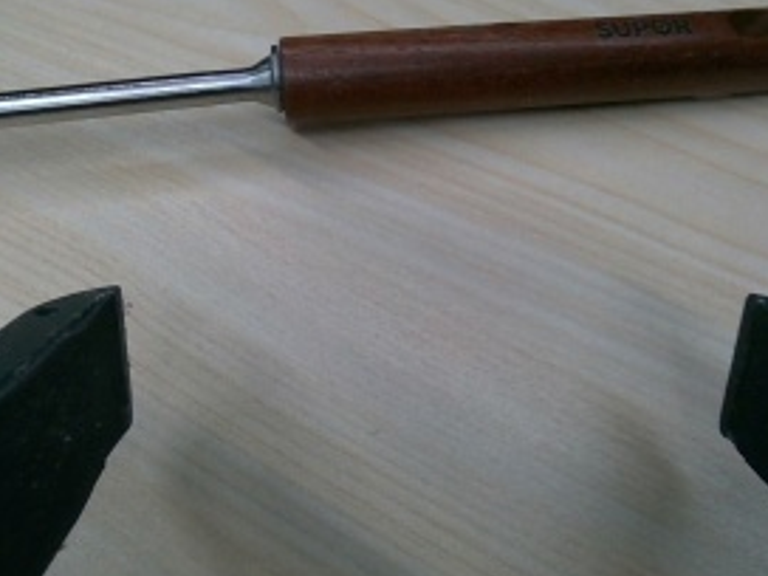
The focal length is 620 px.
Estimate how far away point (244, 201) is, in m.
0.129
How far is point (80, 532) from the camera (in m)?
0.098
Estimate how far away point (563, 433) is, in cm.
10.6
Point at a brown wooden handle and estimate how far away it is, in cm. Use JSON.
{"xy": [506, 66], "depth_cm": 12.7}
